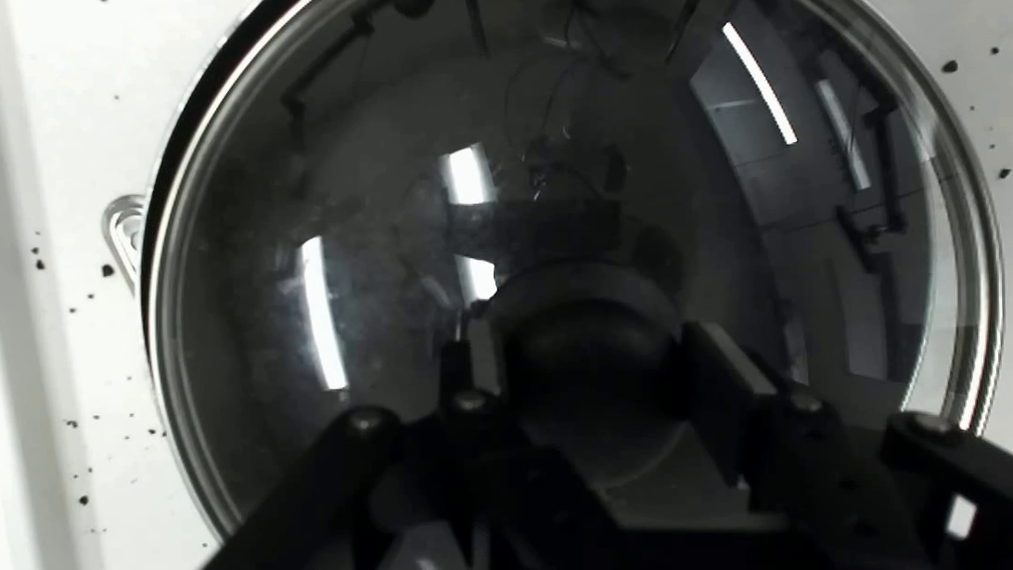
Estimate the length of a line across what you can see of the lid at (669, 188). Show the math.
Physical size ≈ 24.2 cm
Edges: (151, 262), (967, 147)
Size in pixels = √((967 − 151)² + (262 − 147)²) = 824 px
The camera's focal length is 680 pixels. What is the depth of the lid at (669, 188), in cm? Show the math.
Distance from the camera = focal length × physical size / size in pixels = 680 × 24.2 / 824 = 20.0 cm
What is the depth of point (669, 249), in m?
0.20
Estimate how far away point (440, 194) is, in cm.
20.3
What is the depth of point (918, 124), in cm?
20.1
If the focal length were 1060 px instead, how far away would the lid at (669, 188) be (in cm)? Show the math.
Distance from the camera = focal length × physical size / size in pixels = 1060 × 24.2 / 824 = 31.1 cm
